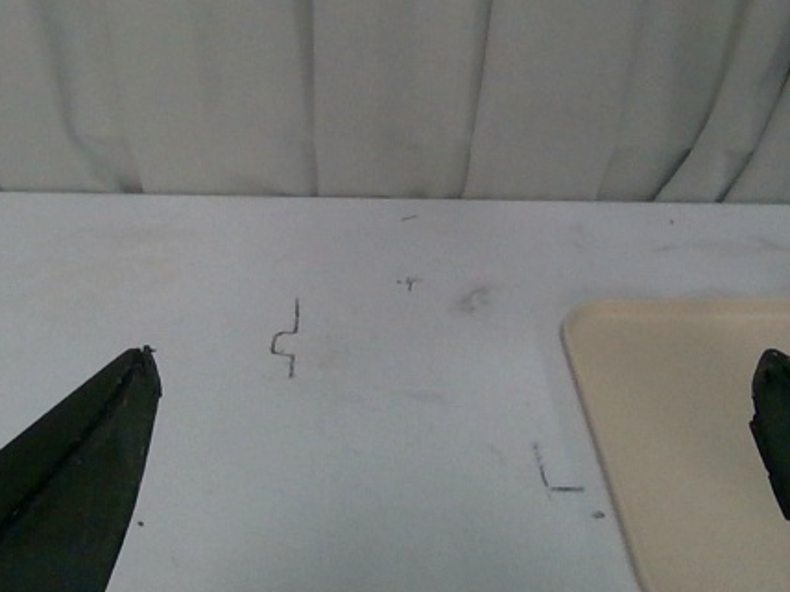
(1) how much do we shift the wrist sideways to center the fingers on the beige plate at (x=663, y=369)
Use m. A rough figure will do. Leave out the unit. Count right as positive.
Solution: 0.17
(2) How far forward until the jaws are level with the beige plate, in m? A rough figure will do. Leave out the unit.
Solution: 0.26
